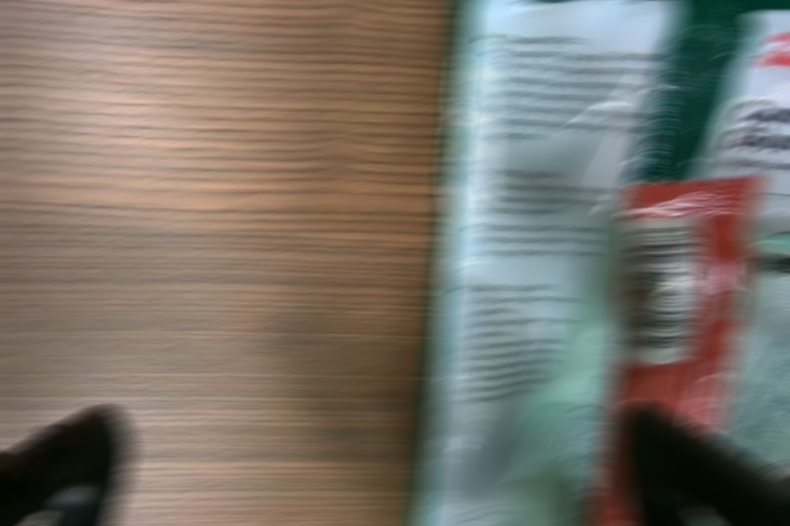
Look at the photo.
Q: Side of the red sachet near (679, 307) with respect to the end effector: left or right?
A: right
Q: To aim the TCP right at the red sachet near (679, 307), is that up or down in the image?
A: up
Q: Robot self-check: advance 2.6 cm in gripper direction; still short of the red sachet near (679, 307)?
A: no
